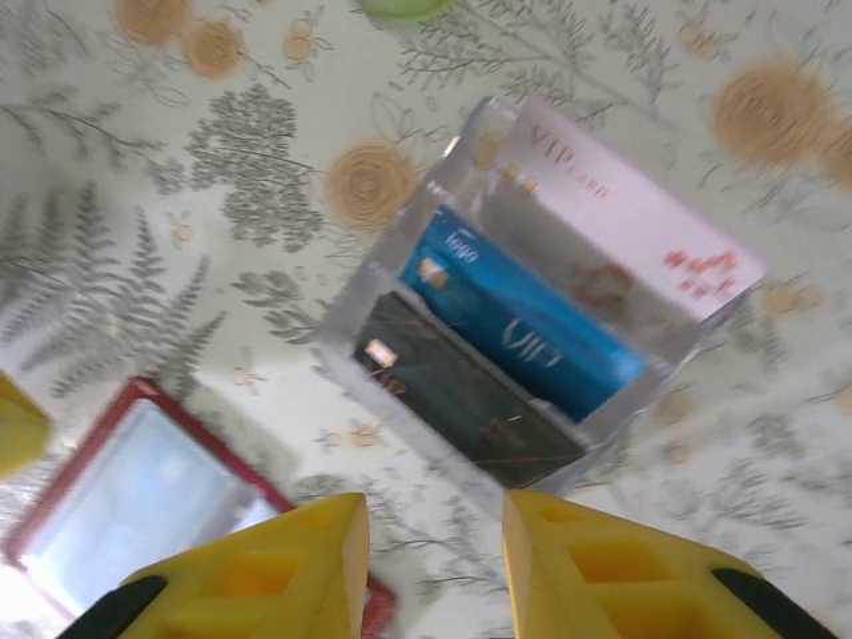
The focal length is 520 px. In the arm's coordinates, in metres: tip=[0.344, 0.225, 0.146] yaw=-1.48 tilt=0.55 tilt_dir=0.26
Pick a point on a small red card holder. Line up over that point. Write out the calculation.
Small red card holder: pixel (380, 609)
Spot straight below the gripper: (459, 444)
Offset right in the picture ≈ -0.037 m
Offset up in the picture ≈ -0.072 m
Picture right, in the arm's axes = (cos(yaw), sin(yaw)) = (cos(-1.48), sin(-1.48)) = (0.091, -0.996)
Picture up, in the arm's axes = (-sin(yaw), cos(yaw)) = (0.996, 0.091)
Move = offset right * picture right + offset up * picture up = -0.037 * (0.091, -0.996) + (-0.072) * (0.996, 0.091) = (-0.075, 0.030) m
Target = tip + move = (0.344, 0.225) + (-0.075, 0.030) = (0.269, 0.255) m
Distance to move = sqrt((-0.075)^2 + 0.030^2) = 0.081 m
Lined up already (within 0.02 m)? 0.081 >= 0.02, so no
